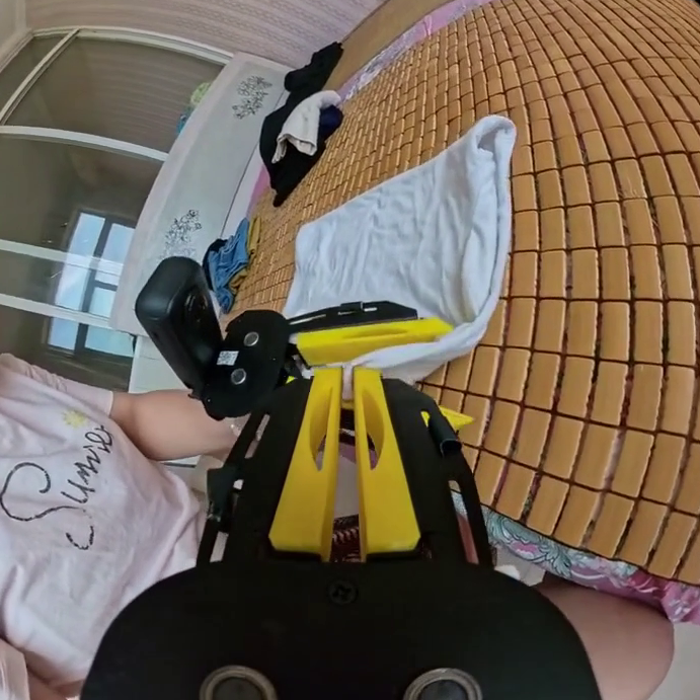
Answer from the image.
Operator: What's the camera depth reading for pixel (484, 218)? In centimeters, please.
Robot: 20.0
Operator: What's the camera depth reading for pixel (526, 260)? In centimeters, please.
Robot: 18.3
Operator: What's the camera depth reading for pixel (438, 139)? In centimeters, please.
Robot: 29.7
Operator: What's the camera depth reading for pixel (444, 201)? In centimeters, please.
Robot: 25.8
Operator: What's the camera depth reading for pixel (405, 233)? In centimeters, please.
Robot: 30.4
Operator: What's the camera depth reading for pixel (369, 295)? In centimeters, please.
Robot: 33.2
